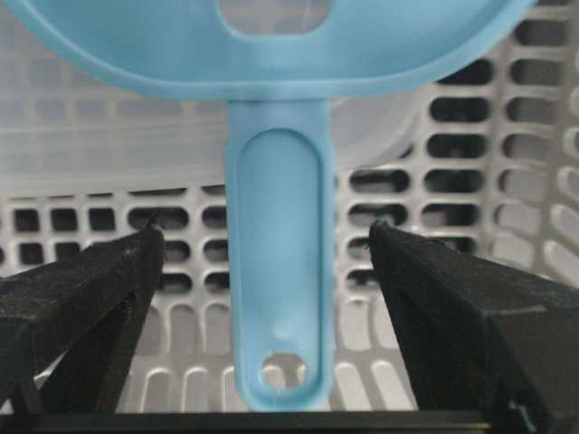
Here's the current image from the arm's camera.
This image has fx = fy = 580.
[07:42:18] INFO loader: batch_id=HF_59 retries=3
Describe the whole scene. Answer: A light blue plastic object, with a wide rounded part at the top and a handle ending in a hole, hangs down the middle of the view. Dark gripper fingers reach in from the left and right. Behind it are a pale, slotted basket-like surface and something translucent.
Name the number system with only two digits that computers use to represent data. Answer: Binary
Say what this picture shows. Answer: A light blue plastic item with a straight handle sits between two dark gripper fingers, in front of a pale basket-like surface full of slots.
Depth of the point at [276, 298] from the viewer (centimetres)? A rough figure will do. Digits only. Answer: 14
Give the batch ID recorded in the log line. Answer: HF_59
